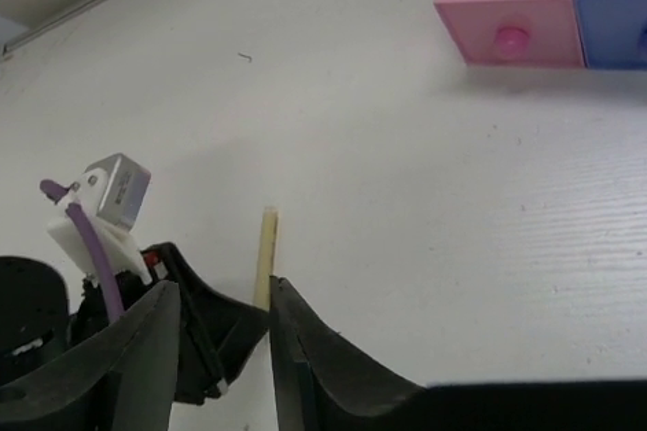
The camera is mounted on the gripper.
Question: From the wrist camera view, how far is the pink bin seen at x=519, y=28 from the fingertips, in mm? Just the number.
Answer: 270

